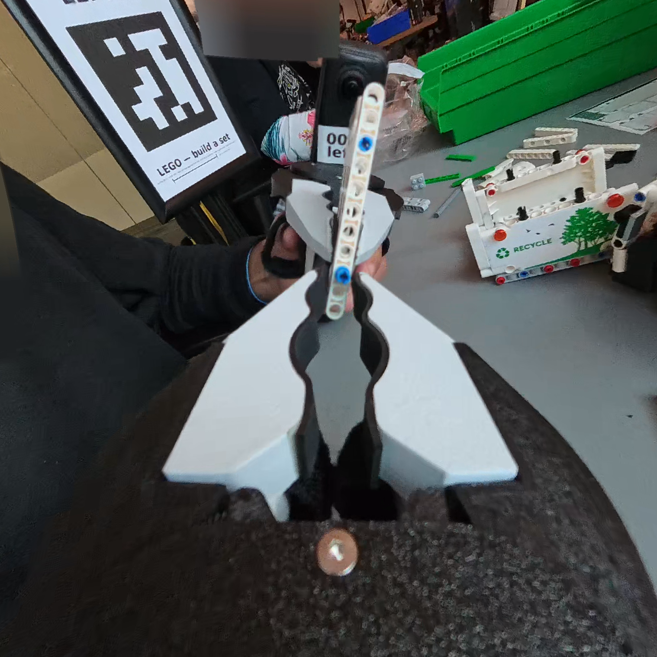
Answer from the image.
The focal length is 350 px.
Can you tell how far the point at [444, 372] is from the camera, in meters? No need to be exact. Close to 0.08 meters.
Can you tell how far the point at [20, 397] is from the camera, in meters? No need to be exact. Close to 0.24 meters.
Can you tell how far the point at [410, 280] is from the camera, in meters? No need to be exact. Close to 0.31 meters.
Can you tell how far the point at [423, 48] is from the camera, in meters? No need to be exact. Close to 2.45 meters.
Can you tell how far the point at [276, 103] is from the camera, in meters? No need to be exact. Close to 1.01 meters.
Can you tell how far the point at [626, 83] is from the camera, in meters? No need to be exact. Close to 0.42 meters.
